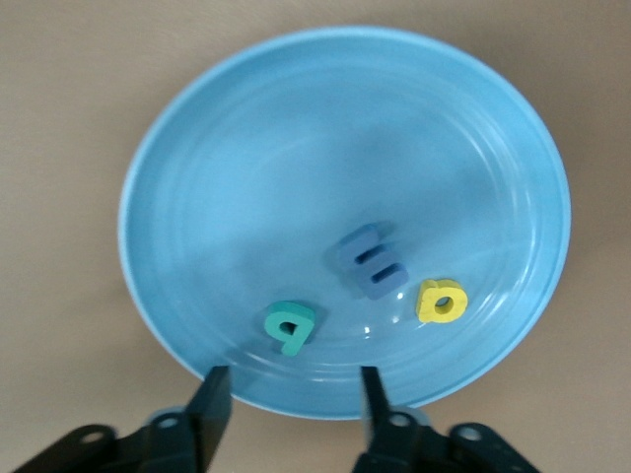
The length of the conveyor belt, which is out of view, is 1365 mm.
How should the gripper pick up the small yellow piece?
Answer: It should grasp the piece gently by its opposite outer edges so that it does not slip.
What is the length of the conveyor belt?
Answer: 1365 mm.
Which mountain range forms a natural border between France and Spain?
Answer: The Pyrenees form a natural border between France and Spain.
distance from camera to the surface at column 315, row 102? Roughly is fine. Answer in a sentence.
Answer: The estimated depth of the surface at column 315, row 102 from the camera is 154 millimetres.
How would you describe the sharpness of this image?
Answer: Slightly soft and blurry.
Let me check the distance from the surface at column 448, row 137 to the blue plate at column 296, row 149. Roughly is fine. Answer in a sentence.
Answer: The 3D distance between the surface at column 448, row 137 and the blue plate at column 296, row 149 comes to 65 millimetres.
Quick one: depth of the blue plate at column 296, row 149? Roughly is fine. Answer in a sentence.
Answer: The blue plate at column 296, row 149 has a depth from the camera of 165 millimetres.
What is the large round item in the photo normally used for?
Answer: It is normally used for serving or holding food.
What's the distance to the surface at column 448, row 137 from the camera position? Roughly is fine. Answer in a sentence.
Answer: The distance between the lens and the surface at column 448, row 137 is 161 millimetres.
